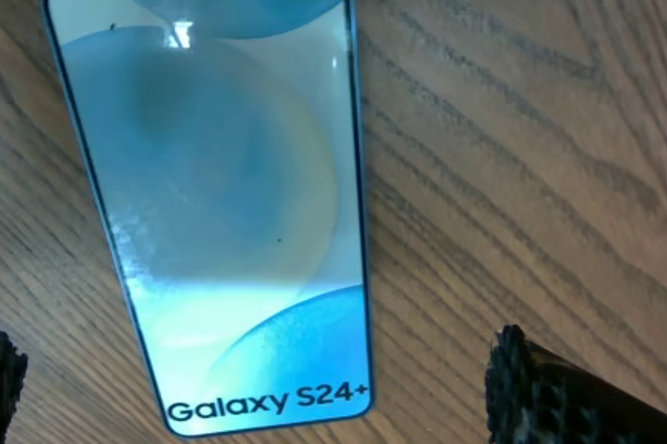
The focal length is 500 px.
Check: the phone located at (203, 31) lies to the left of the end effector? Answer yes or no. Yes
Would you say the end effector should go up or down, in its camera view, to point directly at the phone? Up
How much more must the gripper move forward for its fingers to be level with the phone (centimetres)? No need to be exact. 5 cm
